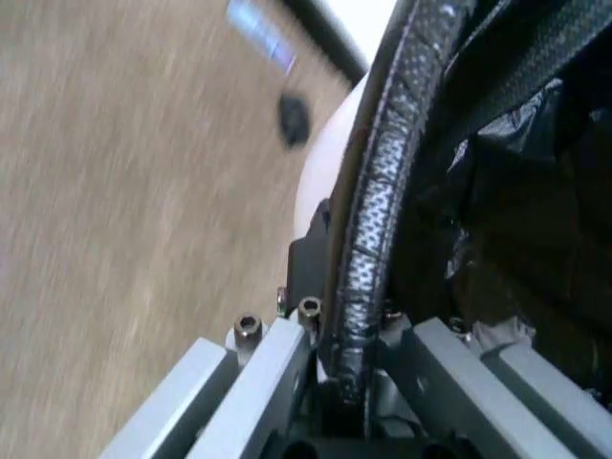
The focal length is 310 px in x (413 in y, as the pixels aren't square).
Looking through the camera, the spot at <61, 307> is about 11in away.
The spot at <229, 168> is at a depth of 16in.
The scene depth at the spot at <139, 193> is 13in.
Relative to the camera, the spot at <43, 292> sits at a depth of 11in.
Of the spot at <48, 167> and the spot at <157, 155>, the camera is closer to the spot at <48, 167>.
The real-world distance between the spot at <43, 292> and the spot at <139, 193> is approximately 4in.
The spot at <54, 117> has a depth from the camera of 11in.
